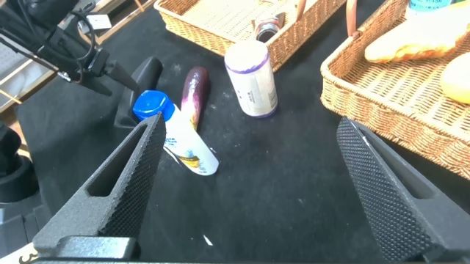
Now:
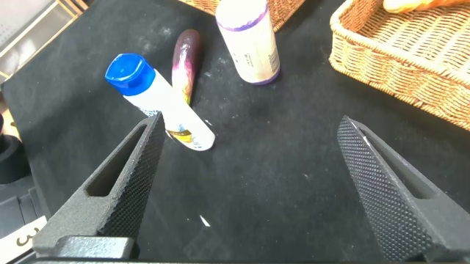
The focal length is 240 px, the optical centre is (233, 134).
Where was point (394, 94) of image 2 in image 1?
[376, 131]
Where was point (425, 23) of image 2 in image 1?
[399, 72]
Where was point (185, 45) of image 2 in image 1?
[194, 81]
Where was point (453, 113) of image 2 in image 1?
[423, 148]
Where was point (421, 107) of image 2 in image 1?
[398, 142]
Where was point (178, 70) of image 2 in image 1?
[187, 102]
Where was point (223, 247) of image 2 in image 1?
out of view
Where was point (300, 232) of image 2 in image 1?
[295, 251]
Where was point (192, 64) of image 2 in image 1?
[200, 97]
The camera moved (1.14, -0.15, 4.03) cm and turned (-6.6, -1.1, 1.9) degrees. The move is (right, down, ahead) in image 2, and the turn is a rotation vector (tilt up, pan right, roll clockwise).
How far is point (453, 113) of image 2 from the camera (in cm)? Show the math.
Same point in image 1: (423, 148)
Lens distortion: small
Without the rotation = (423, 148) rotated by (6.6, 1.1, -1.9) degrees = (431, 114)
Shift in x = 431 - 453 = -22 px
Pixels from centre = 431 - 233 = 198 px
Depth = (focal length * move right - pixels from centre * move ahead) / shift = (240 * 1.14 - 198 * 4.03) / (-22) = (273.6 - 797.94) / (-22) = -524.34 / (-22) = 23.8 cm
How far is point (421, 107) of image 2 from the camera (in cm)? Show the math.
Same point in image 1: (398, 142)
Lens distortion: small
Without the rotation = (398, 142) rotated by (6.6, 1.1, -1.9) degrees = (405, 109)
Shift in x = 405 - 421 = -16 px
Pixels from centre = 405 - 233 = 172 px
Depth = (focal length * move right - pixels from centre * move ahead) / shift = (240 * 1.14 - 172 * 4.03) / (-16) = (273.6 - 693.16) / (-16) = -419.56 / (-16) = 26.2 cm
